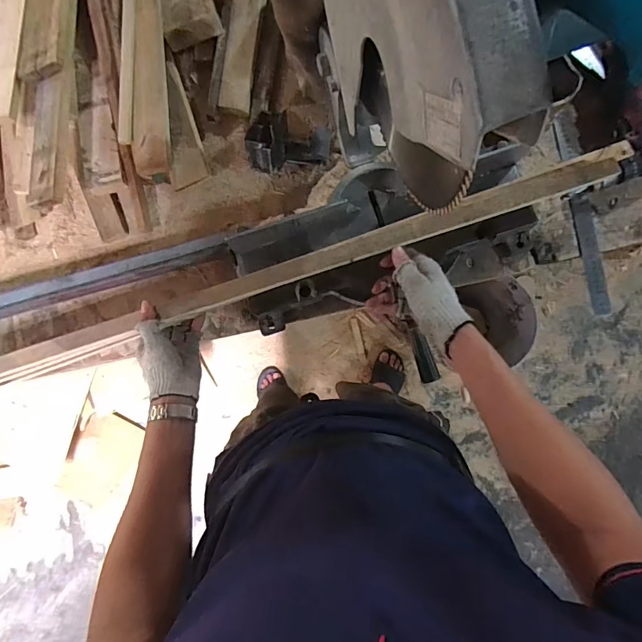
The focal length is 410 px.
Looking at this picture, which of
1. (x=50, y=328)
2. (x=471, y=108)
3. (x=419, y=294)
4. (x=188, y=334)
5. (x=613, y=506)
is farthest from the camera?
(x=50, y=328)

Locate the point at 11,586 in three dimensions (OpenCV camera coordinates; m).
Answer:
(-1.024, 0.877, 1.342)

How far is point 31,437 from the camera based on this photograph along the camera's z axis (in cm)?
130.0

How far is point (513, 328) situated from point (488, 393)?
0.830 m

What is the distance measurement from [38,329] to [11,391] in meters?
0.793

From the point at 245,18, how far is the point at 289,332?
899 millimetres

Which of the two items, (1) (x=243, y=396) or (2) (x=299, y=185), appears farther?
(1) (x=243, y=396)

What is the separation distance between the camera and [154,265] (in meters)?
0.619

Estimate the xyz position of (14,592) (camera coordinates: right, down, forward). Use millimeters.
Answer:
(-1013, 897, 1341)

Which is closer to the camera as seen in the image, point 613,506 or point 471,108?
point 471,108

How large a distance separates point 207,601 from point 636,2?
455 millimetres

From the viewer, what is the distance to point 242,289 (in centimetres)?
56.6

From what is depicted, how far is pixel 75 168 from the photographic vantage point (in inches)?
25.86

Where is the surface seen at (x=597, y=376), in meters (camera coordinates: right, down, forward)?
(0.936, 0.186, 1.371)

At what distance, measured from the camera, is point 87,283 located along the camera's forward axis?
0.605m

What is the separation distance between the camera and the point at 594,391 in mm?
1365

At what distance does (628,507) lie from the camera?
0.365 m

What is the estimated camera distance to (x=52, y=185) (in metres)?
0.537

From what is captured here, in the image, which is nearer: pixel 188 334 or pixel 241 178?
pixel 188 334

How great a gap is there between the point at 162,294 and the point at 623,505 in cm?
65.3

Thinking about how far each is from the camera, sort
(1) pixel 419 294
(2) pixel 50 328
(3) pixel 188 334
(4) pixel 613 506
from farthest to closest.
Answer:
(2) pixel 50 328 > (3) pixel 188 334 > (1) pixel 419 294 > (4) pixel 613 506

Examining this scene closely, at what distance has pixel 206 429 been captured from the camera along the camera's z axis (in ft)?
4.469

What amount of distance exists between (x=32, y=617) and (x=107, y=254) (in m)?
1.434
